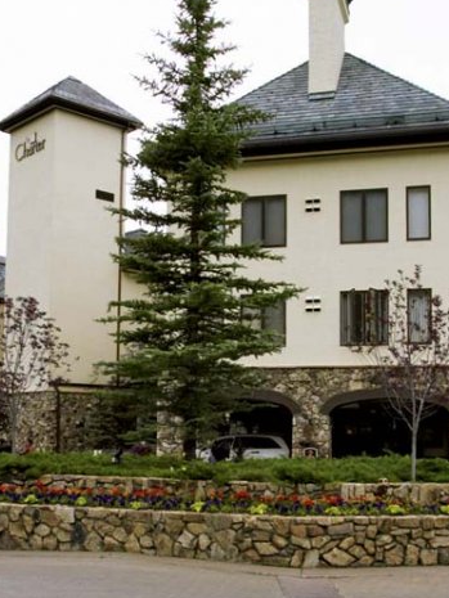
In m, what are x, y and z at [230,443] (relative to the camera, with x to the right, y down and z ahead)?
(0.17, 3.81, 22.77)

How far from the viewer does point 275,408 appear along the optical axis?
2702 cm

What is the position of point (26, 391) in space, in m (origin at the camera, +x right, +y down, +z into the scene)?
(-6.70, 3.12, 29.09)

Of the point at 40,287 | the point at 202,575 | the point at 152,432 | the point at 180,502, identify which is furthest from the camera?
the point at 40,287

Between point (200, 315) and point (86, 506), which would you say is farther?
point (200, 315)

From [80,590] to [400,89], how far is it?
20.9m

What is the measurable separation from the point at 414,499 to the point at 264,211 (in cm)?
1381

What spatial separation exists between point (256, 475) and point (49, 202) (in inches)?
741

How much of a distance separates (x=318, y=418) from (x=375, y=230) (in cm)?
553

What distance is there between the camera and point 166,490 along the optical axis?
1330 cm

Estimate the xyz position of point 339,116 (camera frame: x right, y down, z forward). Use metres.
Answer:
(3.34, -5.31, 26.05)

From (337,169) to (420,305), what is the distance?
461 centimetres

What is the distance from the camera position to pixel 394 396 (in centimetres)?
1769

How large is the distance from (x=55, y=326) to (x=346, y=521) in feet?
63.4

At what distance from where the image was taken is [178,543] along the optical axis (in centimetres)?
1203

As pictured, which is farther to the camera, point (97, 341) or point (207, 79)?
point (97, 341)

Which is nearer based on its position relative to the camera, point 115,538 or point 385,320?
point 115,538

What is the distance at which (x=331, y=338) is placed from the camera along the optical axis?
24.8 m

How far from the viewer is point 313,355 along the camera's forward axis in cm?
2476

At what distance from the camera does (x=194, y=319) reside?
16241 millimetres

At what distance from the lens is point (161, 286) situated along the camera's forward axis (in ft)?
56.2

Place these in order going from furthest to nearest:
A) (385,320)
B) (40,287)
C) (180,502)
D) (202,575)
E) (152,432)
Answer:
(40,287) > (385,320) > (152,432) > (180,502) > (202,575)

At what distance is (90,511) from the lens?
41.2 ft
